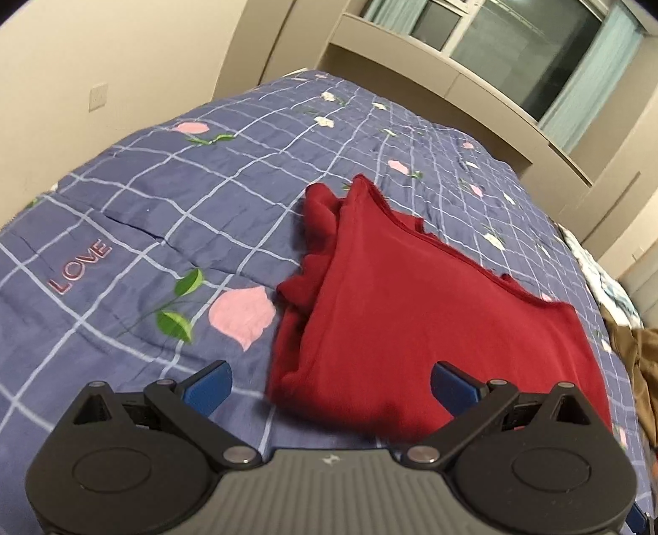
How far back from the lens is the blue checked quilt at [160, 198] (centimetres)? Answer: 23.7
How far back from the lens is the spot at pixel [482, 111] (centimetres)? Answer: 143.7
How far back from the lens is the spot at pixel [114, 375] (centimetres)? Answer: 13.3
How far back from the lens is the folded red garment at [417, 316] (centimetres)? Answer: 23.4
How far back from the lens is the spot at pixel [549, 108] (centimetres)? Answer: 164.3
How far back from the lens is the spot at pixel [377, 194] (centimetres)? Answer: 32.3
